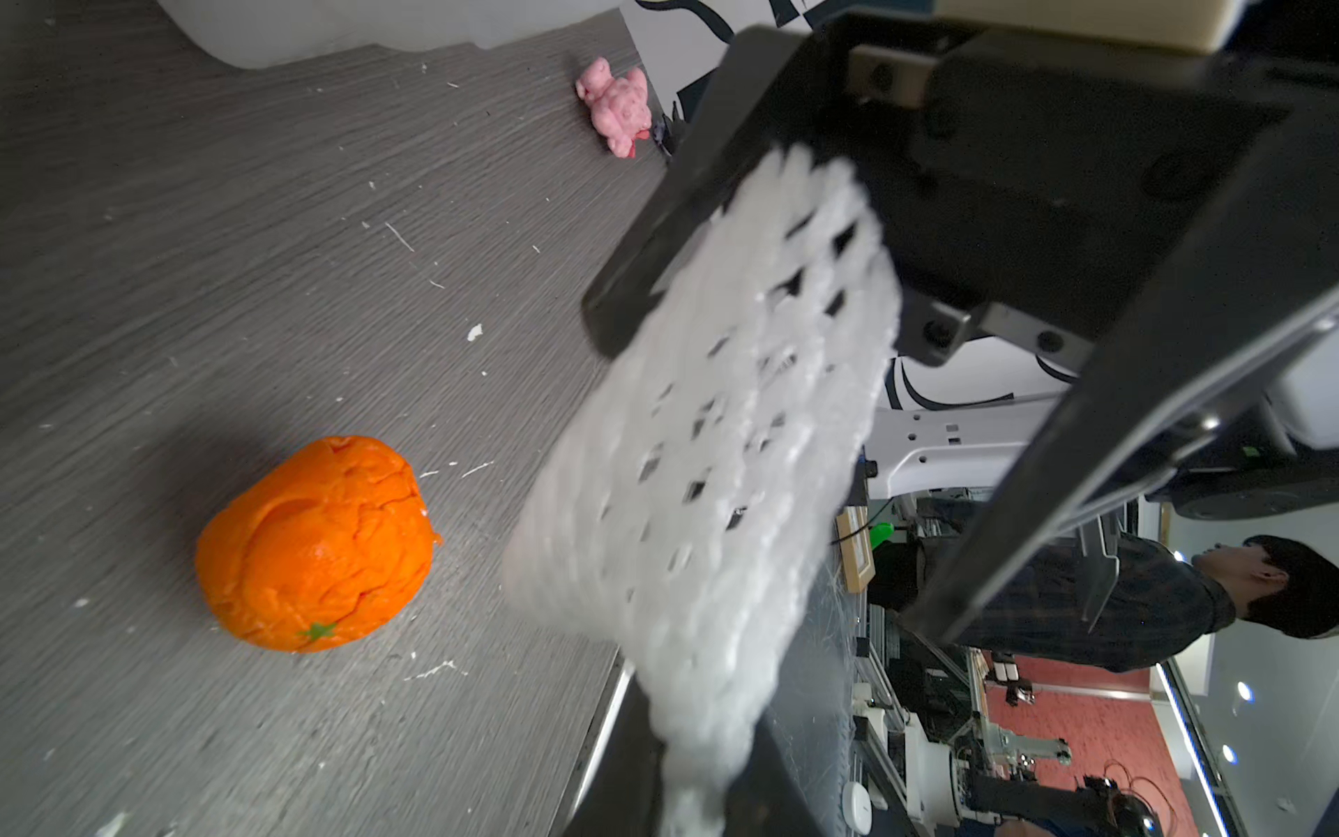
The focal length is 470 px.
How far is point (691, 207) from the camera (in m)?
0.095
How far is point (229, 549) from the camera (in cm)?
13.3
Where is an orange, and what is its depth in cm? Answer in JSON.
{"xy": [317, 545], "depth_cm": 13.9}
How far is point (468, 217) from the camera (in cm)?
27.9
